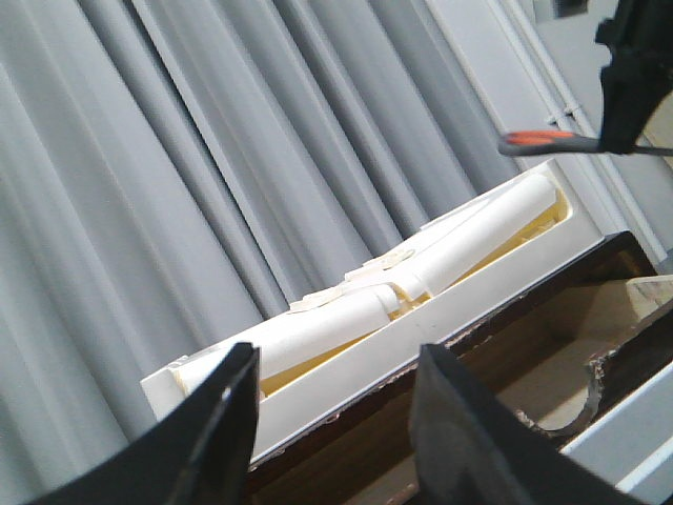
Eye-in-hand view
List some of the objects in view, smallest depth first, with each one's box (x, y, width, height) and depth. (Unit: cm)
1. white paper roll: [176, 285, 224, 108]; 32.2 cm
2. white paper roll: [410, 175, 147, 121]; 35.7 cm
3. brown open box: [246, 233, 427, 272]; 42.7 cm
4. grey curtain: [0, 0, 517, 504]; 85.2 cm

